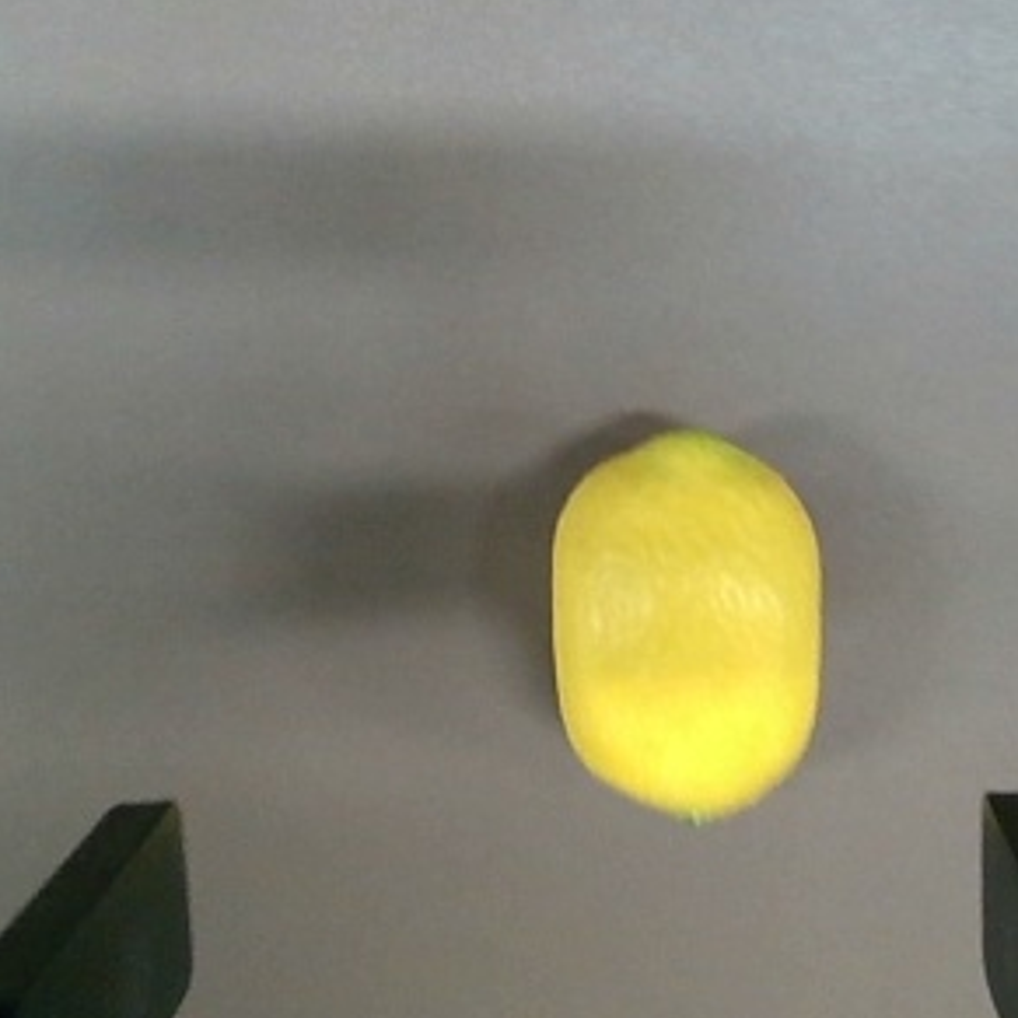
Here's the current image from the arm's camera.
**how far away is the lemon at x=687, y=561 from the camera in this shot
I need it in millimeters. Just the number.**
270

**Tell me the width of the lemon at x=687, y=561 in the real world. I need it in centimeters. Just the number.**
5.5

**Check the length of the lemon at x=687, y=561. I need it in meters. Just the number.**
0.080

